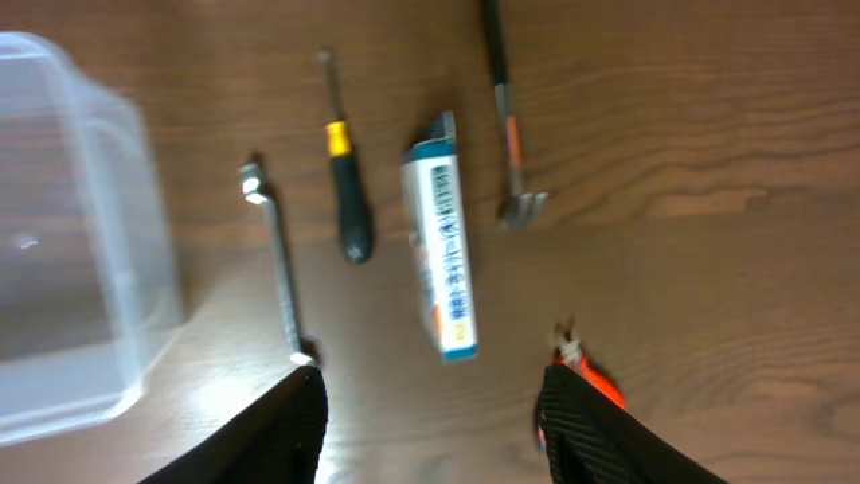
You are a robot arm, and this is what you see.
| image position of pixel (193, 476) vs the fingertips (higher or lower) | lower |
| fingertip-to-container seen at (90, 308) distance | 0.309 metres |
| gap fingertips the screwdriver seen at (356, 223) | 0.220 metres |
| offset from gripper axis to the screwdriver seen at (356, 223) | left by 0.050 metres, down by 0.045 metres |
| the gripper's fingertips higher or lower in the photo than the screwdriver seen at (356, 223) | lower |
